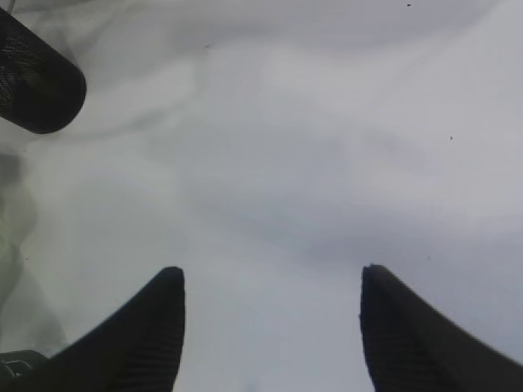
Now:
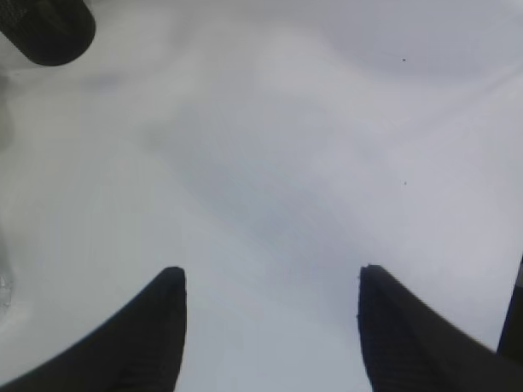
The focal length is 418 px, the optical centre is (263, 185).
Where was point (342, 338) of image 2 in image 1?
hidden
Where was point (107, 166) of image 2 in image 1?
[132, 214]
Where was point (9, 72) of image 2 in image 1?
[18, 151]
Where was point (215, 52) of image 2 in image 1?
[204, 66]
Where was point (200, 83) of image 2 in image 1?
[199, 102]
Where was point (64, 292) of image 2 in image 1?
hidden
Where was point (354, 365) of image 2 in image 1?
hidden
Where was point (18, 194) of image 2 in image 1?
[57, 267]
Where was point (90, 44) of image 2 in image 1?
[84, 103]
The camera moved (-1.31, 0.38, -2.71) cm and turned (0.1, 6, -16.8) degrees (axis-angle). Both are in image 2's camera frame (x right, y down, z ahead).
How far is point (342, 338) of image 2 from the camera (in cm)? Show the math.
Match in image 1: hidden, so can't triangulate
Depth ≈ 32.0 cm
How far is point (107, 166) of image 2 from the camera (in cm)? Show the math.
Match in image 1: (132, 214)
Lens distortion: small
Corrected for the turn = (132, 214) rotated by (-0.1, -6, 16.8) degrees = (80, 169)
Parallax in x = 80 - 107 = -27 px
Pixels from centre = 80 - 263 = -183 px
Depth = (focal length * move right - pixels from centre * move ahead) / parallax = (418 * (-1.31) - (-183) * (-2.71)) / (-27) = (-547.58 - 495.93) / (-27) = -1043.51 / (-27) = 38.6 cm
